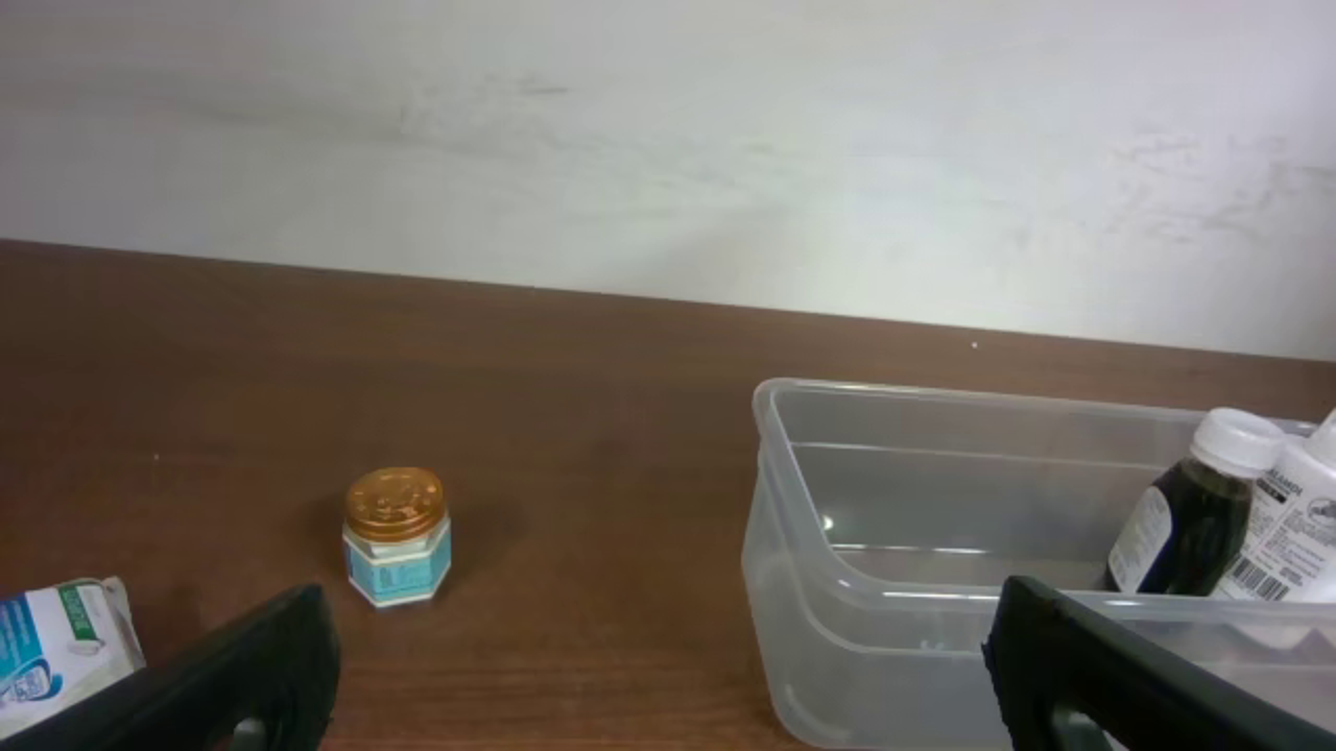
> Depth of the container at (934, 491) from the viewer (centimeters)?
Maybe 35.0 centimeters.
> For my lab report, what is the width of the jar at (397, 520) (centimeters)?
About 4.2 centimeters.
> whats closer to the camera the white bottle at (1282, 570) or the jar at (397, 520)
It looks like the jar is nearer.
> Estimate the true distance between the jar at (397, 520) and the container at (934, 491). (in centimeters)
roughly 25.8 centimeters
